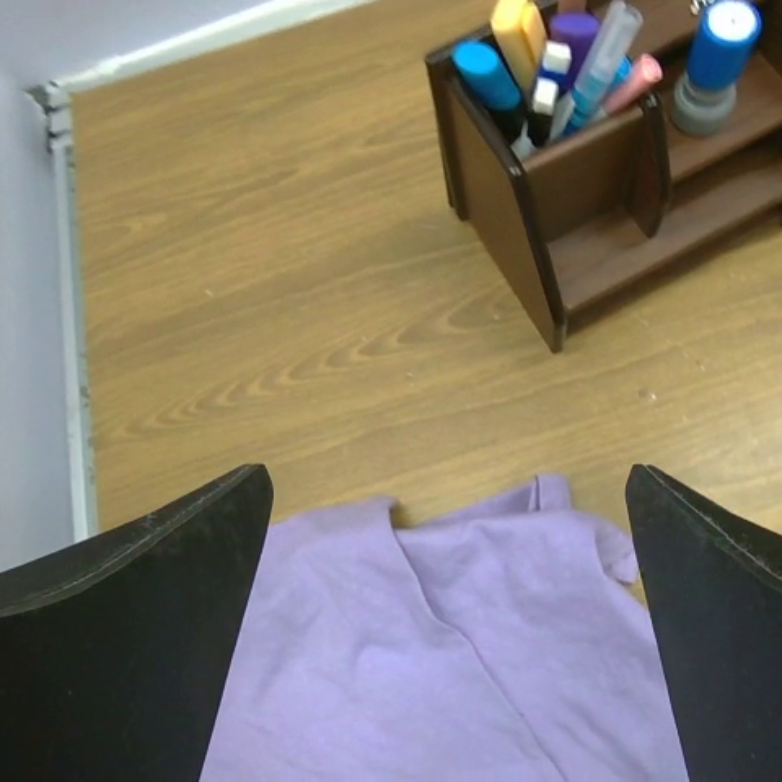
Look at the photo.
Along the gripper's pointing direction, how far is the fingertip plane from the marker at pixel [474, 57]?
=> 24.0 cm
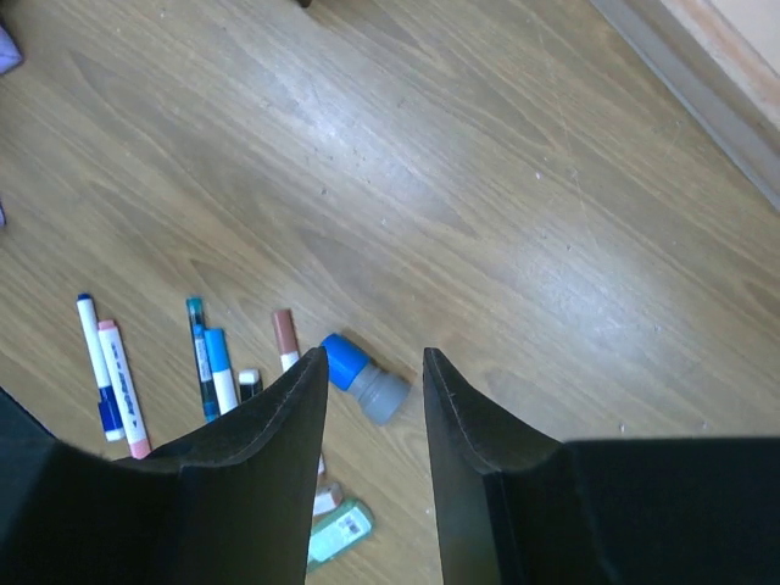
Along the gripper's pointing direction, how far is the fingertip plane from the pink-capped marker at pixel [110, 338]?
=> 12.2 cm
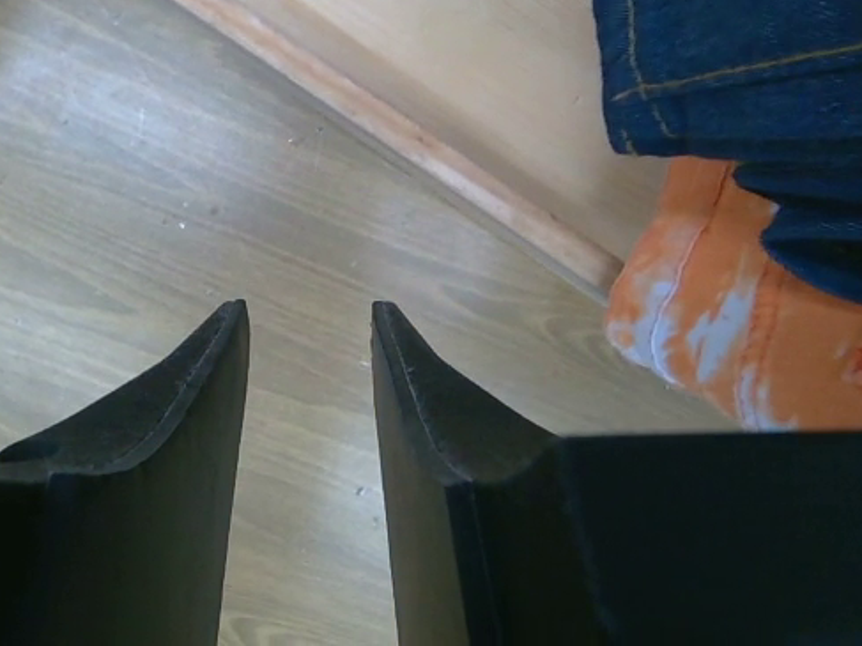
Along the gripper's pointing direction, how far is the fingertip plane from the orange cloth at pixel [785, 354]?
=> 1.6 cm
